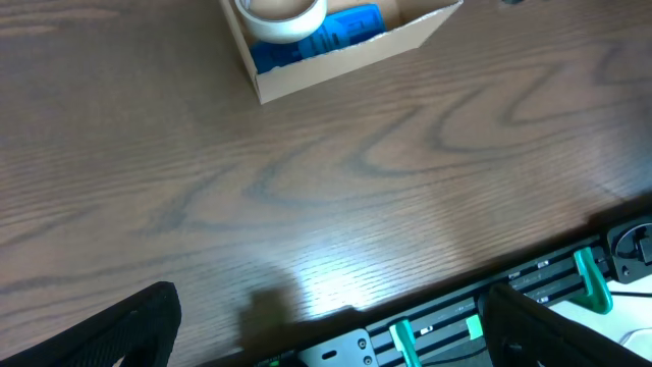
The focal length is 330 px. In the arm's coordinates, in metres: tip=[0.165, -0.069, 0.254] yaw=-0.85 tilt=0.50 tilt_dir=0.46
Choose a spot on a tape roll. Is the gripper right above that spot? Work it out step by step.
Tape roll: pixel (288, 31)
Where the gripper would land: (291, 222)
Gap right in the image ≈ -0.008 m
Gap up in the image ≈ 0.184 m
Image right, in the arm's axes = (cos(yaw), sin(yaw)) = (cos(-0.85), sin(-0.85)) = (0.660, -0.751)
Image up, in the arm's axes = (-sin(yaw), cos(yaw)) = (0.751, 0.660)
Move = gap right × image right + gap up × image up = -0.008 × (0.660, -0.751) + 0.184 × (0.751, 0.660) = (0.133, 0.127) m
Goal = tip + move = (0.165, -0.069) + (0.133, 0.127) = (0.298, 0.058) m
Distance to move = √(0.133² + 0.127²) = 0.184 m
Lined up (within 0.02 m)? 0.184 ≥ 0.02, so no
